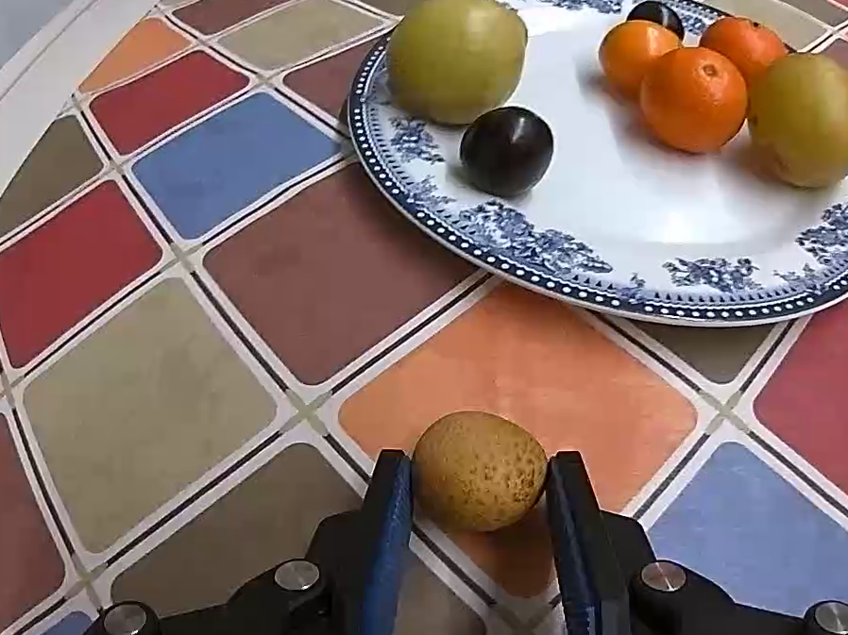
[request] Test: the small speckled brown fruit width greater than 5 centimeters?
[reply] no
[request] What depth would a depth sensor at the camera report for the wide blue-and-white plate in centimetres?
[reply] 15.3 centimeters
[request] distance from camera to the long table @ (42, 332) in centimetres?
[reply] 15.4 centimeters
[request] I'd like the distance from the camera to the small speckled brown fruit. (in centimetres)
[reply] 10.7 centimeters
